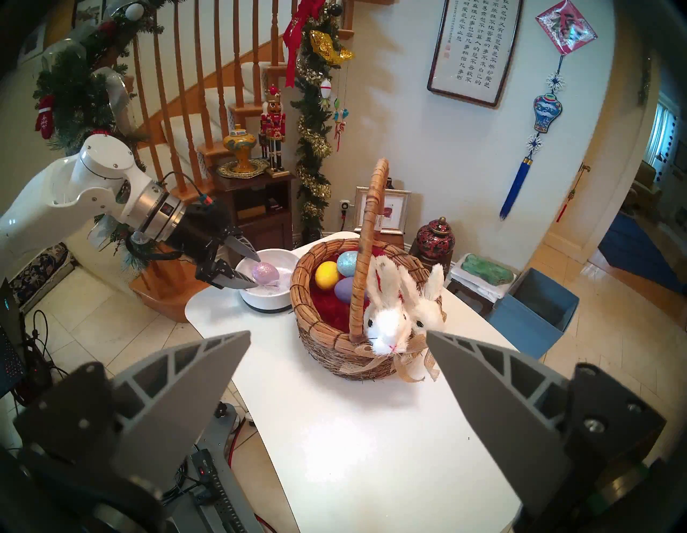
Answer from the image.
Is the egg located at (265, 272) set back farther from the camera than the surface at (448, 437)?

yes

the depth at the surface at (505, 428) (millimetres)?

63 mm

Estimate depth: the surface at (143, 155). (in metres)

1.073 m

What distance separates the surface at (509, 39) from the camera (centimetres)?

92.1 cm

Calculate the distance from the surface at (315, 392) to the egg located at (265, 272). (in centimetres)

23.4 cm

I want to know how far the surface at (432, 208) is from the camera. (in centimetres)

158.2 cm

